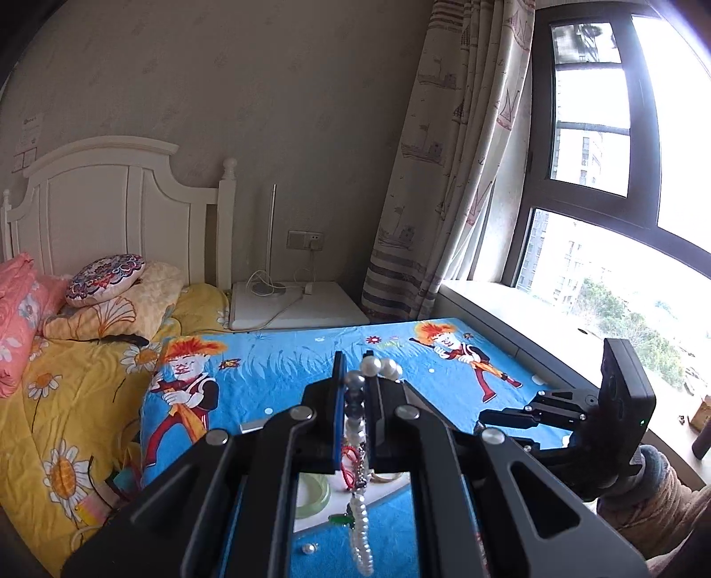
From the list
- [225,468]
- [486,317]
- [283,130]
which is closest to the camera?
[225,468]

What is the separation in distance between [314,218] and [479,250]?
2.451 ft

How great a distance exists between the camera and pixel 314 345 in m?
0.58

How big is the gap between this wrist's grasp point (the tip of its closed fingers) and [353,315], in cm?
96.9

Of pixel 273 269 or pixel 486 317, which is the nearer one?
pixel 486 317

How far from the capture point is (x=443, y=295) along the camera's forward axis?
0.94 metres

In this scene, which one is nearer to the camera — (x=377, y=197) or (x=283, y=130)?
(x=283, y=130)

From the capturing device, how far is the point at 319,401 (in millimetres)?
85

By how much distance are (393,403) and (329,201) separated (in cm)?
124.1

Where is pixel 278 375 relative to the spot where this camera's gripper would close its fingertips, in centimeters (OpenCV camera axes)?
(-13.8, 11.5, 34.3)

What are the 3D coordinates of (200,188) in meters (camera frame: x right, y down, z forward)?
(-0.642, -0.435, 0.958)

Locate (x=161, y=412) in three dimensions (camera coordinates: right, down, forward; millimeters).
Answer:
(-300, 186, 319)

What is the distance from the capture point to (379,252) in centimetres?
114.9

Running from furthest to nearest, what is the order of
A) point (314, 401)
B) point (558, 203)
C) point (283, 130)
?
1. point (283, 130)
2. point (558, 203)
3. point (314, 401)

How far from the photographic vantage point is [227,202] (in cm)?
101.9

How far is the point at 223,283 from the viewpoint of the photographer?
3.764 ft

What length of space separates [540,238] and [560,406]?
1059 millimetres

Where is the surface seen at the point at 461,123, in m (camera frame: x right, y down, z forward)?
(0.393, -0.618, 0.809)

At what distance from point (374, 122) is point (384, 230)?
557mm

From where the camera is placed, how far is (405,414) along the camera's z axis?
0.08 meters

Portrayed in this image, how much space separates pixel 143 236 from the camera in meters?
0.93

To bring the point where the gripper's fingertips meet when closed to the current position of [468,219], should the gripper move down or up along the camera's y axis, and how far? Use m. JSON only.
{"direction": "up", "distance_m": 0.281}

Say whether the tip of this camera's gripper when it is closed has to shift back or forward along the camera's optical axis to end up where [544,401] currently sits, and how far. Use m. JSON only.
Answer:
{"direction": "forward", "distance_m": 0.080}

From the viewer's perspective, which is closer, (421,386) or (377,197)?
(421,386)

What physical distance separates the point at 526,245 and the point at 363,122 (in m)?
0.94

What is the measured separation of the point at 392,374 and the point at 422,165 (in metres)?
1.08

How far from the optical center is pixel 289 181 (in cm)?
112.7
